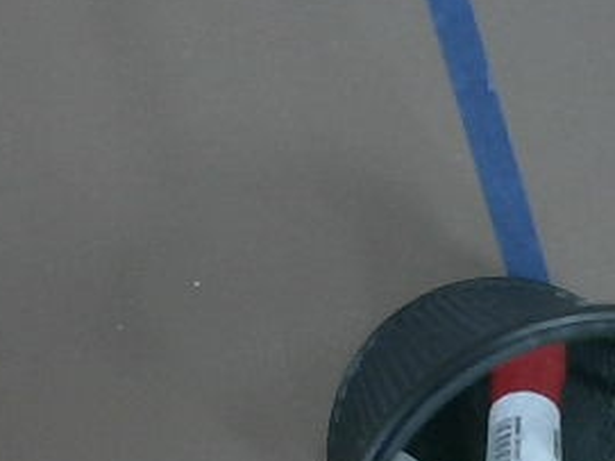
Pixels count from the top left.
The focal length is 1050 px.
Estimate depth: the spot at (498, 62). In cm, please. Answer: 25.4 centimeters
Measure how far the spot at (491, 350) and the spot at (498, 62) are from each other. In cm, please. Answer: 10.0 centimeters
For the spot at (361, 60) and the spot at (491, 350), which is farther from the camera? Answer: the spot at (361, 60)
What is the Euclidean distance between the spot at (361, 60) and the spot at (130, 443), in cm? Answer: 10.7 centimeters
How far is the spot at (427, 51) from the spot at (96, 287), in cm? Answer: 9.6 centimeters
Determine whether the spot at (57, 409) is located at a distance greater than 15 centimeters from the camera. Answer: yes
